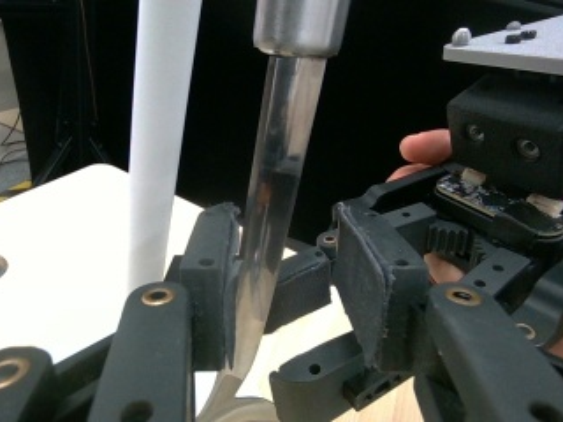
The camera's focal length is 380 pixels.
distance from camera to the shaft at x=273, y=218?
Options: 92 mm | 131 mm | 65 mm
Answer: 92 mm
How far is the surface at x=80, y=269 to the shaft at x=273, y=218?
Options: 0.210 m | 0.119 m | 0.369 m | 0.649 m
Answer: 0.369 m
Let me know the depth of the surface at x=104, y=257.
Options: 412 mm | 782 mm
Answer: 412 mm
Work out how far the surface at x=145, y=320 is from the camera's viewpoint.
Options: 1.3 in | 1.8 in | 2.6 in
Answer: 2.6 in
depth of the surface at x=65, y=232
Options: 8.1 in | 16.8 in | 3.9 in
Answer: 16.8 in
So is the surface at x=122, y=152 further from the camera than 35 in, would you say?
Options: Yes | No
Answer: Yes
